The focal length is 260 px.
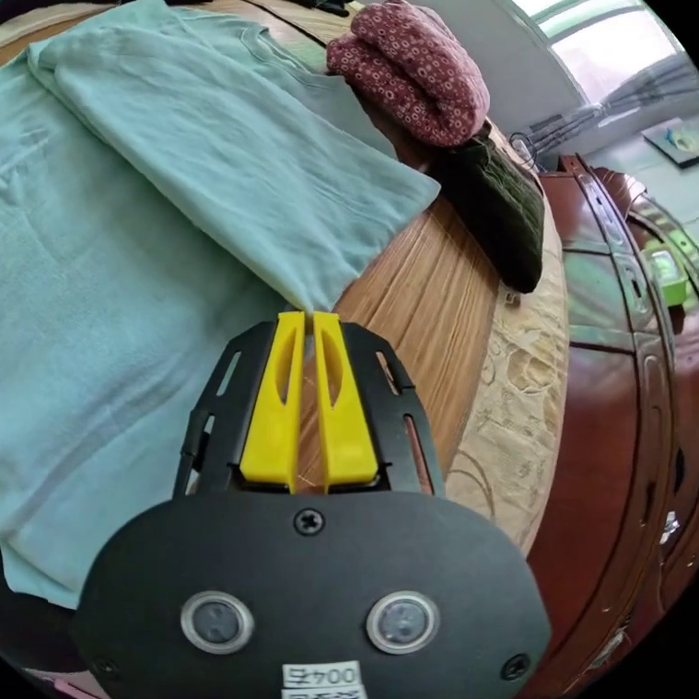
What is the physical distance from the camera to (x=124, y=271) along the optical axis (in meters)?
0.128

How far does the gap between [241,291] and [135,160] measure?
0.135m

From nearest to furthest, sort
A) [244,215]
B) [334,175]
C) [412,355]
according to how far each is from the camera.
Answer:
1. [244,215]
2. [334,175]
3. [412,355]

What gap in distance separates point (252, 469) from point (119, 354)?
13.9cm

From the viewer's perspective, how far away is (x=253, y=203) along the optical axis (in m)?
0.172

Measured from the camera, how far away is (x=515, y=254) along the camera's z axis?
405 millimetres

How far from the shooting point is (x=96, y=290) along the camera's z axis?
0.115m

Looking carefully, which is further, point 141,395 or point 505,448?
point 505,448

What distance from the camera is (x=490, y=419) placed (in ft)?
1.137

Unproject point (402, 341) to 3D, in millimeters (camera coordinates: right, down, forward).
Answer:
(59, -9, 280)

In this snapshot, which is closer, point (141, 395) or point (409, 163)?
point (141, 395)

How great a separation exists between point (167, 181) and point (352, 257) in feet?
0.548

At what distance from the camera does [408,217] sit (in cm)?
25.6

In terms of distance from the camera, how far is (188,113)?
132 mm

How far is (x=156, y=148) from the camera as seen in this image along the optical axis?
0.387 feet

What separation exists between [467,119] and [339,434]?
1.491ft

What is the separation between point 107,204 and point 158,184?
0.049 meters

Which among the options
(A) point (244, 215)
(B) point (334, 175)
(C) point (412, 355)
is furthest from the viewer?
(C) point (412, 355)

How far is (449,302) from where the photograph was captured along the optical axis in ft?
1.123

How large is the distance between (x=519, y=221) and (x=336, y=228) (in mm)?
378

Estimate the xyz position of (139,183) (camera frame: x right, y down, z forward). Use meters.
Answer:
(-0.163, -0.130, 0.130)

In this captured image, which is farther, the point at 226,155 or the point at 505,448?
the point at 505,448

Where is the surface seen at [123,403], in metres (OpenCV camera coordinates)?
(-0.143, 0.039, 0.123)
